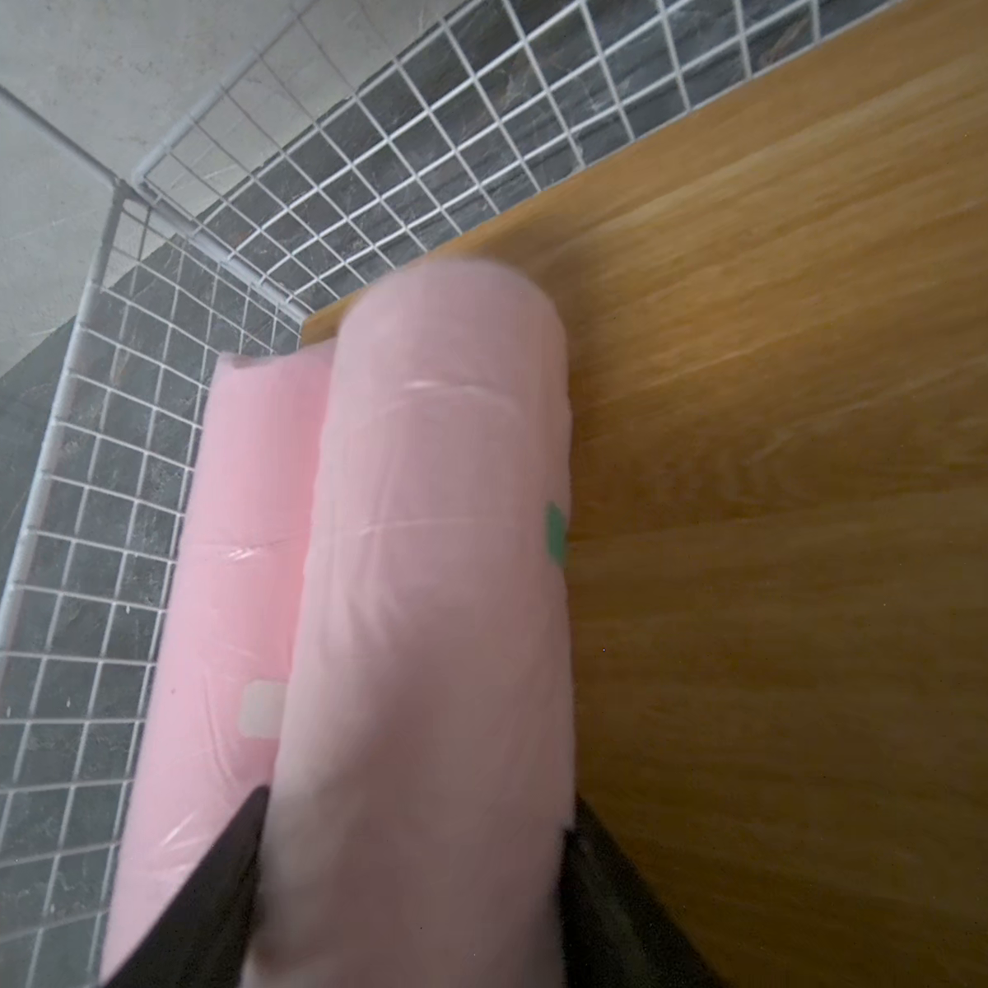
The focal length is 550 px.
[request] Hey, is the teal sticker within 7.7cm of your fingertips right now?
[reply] Yes.
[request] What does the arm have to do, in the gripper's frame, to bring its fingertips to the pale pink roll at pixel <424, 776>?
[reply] 0.0cm to the right; 2.3cm up; 1.2cm back.
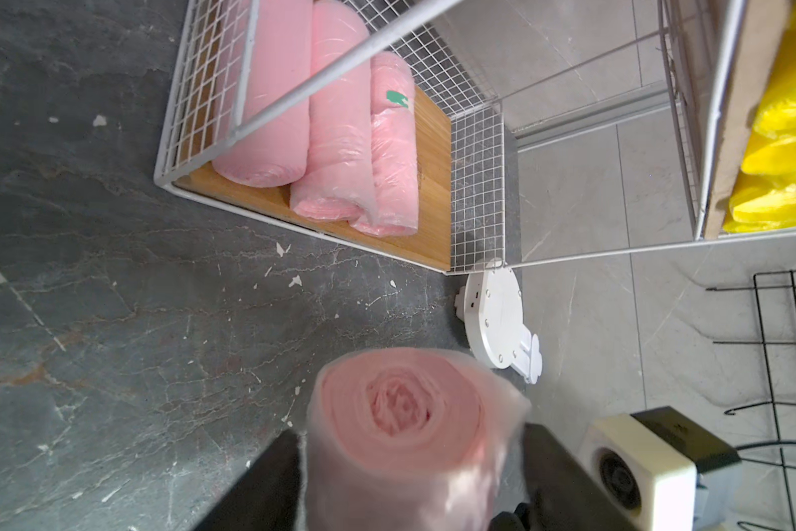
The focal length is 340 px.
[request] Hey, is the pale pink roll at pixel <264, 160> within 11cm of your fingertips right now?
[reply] No.
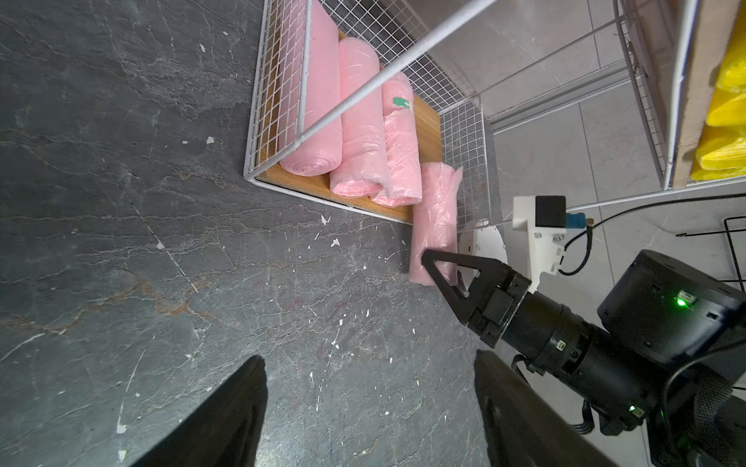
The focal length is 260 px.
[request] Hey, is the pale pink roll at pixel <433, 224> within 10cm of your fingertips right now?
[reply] No.
